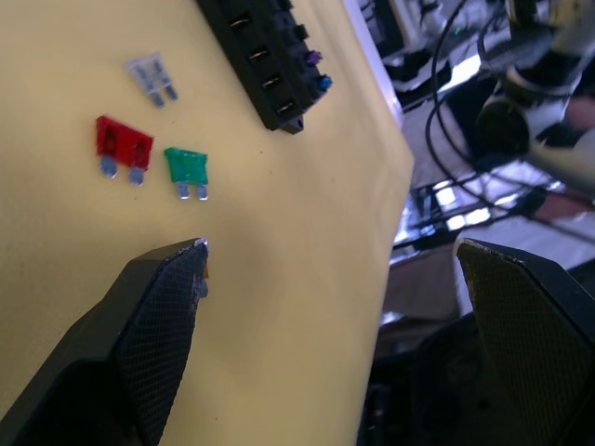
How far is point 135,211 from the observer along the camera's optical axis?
0.12m

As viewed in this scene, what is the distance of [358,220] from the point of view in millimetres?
296

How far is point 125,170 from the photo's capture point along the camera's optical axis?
123 millimetres

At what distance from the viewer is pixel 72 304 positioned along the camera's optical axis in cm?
9.5

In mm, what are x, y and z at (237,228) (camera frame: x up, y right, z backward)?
(-3, -27, -160)

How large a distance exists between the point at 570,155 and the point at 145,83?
0.41m

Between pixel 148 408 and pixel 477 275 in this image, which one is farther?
pixel 477 275

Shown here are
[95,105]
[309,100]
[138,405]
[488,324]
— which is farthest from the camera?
[309,100]

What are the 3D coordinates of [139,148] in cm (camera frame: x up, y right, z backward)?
(2.6, -5.6, -12.9)

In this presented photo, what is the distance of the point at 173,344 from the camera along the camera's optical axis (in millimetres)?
76

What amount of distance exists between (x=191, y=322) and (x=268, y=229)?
0.10m

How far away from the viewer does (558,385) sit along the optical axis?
2.41 inches

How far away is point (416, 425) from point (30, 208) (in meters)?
0.27

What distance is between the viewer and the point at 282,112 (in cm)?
22.5

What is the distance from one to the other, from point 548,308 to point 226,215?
12.1 centimetres

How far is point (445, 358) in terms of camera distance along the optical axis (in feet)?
0.95

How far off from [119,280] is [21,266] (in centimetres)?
3.7

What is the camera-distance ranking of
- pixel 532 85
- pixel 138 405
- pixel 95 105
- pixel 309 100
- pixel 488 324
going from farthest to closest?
1. pixel 532 85
2. pixel 309 100
3. pixel 95 105
4. pixel 488 324
5. pixel 138 405

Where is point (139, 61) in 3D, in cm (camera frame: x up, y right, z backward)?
(6.5, -6.4, -14.7)

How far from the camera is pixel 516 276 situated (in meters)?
0.07

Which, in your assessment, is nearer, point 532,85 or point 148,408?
point 148,408

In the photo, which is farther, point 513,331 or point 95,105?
point 95,105

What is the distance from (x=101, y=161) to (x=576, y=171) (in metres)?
0.43
